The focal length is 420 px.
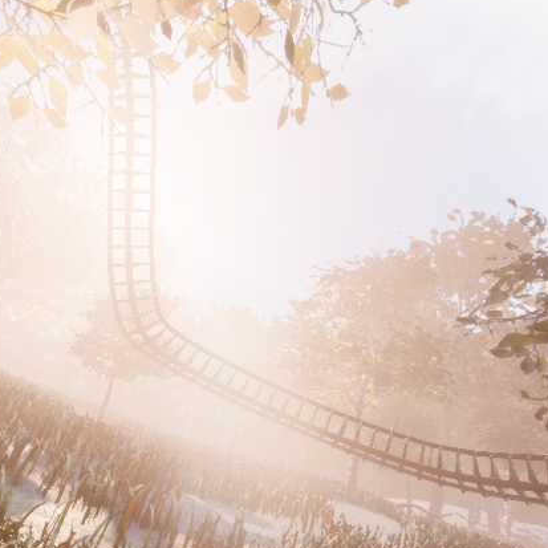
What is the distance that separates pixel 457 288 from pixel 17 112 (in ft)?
203

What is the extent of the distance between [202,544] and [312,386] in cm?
4207

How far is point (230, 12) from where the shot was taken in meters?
4.41

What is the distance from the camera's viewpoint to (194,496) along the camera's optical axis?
53.4 ft

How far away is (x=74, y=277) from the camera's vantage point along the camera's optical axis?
1630 inches

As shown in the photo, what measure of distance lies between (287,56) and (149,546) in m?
9.79

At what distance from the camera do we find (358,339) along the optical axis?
1570 inches

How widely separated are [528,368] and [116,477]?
13.2 metres

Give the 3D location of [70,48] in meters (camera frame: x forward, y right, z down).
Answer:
(4.64, -2.29, -2.51)

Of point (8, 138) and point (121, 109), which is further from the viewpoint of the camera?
point (8, 138)

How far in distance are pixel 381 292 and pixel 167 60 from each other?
40.7 metres

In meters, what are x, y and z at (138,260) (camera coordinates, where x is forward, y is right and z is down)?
(65.53, -21.77, -1.95)

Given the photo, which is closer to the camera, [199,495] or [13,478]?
[13,478]

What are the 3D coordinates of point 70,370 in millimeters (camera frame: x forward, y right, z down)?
(55843, -28771, 13809)

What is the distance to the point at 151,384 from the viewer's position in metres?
60.9

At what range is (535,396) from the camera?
170 ft

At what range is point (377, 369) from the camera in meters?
42.5

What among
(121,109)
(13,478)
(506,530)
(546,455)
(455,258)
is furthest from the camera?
(506,530)

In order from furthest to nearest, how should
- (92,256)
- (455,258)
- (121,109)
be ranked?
(455,258) → (92,256) → (121,109)

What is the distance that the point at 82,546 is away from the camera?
22.7ft

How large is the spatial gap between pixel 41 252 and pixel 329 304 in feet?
93.5

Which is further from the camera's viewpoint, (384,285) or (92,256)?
(384,285)

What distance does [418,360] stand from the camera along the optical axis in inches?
1577
